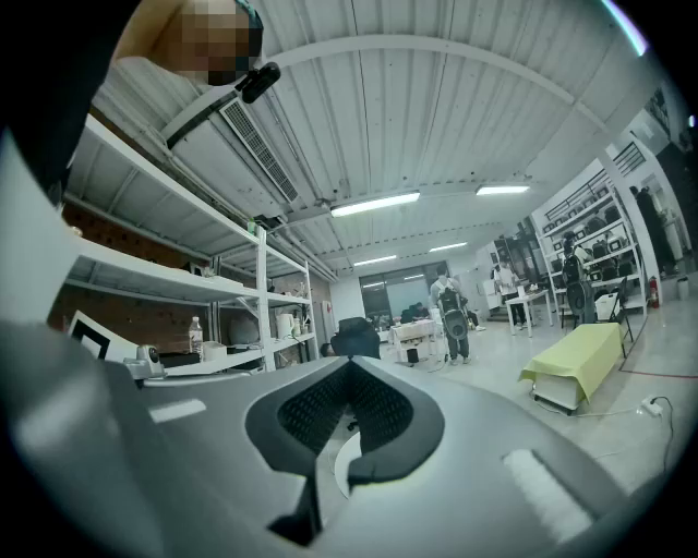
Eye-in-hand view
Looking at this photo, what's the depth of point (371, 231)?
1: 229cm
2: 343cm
2
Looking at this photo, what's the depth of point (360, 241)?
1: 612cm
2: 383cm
2
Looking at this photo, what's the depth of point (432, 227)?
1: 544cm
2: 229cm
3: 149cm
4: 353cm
4
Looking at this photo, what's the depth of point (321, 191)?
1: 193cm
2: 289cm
1
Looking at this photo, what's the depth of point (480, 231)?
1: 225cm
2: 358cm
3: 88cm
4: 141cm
2
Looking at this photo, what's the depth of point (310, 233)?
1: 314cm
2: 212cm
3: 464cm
1
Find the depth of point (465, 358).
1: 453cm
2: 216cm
2
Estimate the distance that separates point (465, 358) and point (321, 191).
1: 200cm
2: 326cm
2
